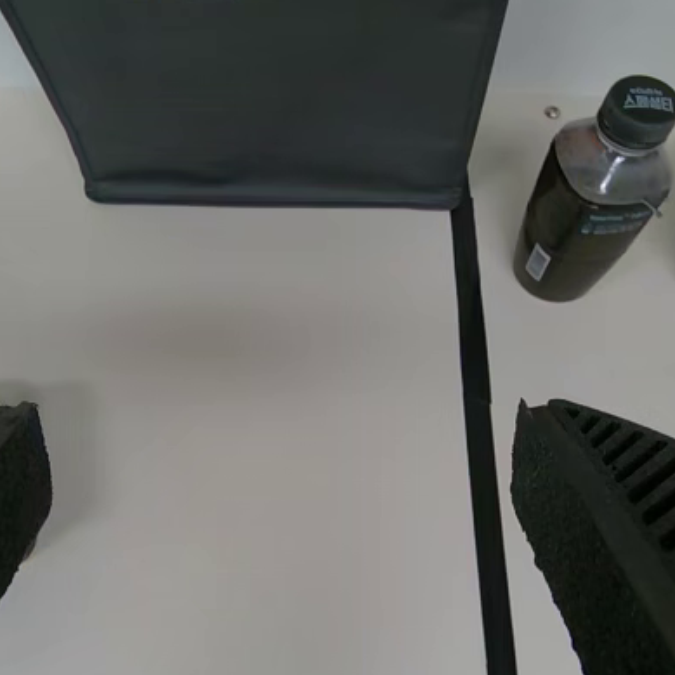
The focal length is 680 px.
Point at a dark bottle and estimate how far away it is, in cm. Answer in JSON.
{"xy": [602, 183], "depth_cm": 39.6}
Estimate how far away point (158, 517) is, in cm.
43.6
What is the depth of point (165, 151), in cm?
49.8
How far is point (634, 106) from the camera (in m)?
0.37
